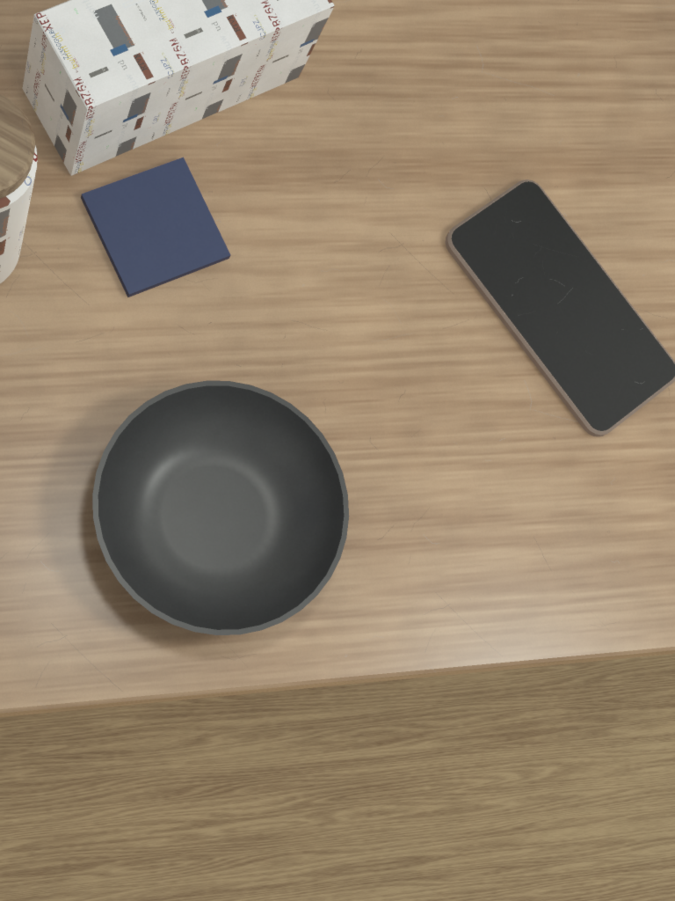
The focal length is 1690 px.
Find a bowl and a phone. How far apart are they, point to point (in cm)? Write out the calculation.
Bowl: at (221, 508), depth ≈ 97.0 cm
Phone: at (562, 307), depth ≈ 105.0 cm
Difference across the image ≈ 24.0 cm
Depth difference = 105.0 - 97.0 = 8.0 cm
Total distance = sqrt(difference across the image^2 + depth difference^2) = sqrt(24.0^2 + 8.0^2) = 25.3 cm
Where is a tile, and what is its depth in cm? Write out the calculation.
Position in the image: (155, 226)
Edges: (131, 176), (180, 278)
Apparent size = sqrt((180 - 131)^2 + (278 - 176)^2) = 113 px
True size ≈ 6.8 cm
Depth = focal length * true size / apparent size = 1690 * 6.8 / 113 = 101.7 cm
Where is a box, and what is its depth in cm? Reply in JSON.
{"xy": [157, 66], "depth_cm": 92.8}
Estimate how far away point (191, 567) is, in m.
0.96
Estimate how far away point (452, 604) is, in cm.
99.4
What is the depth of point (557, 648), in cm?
100.4
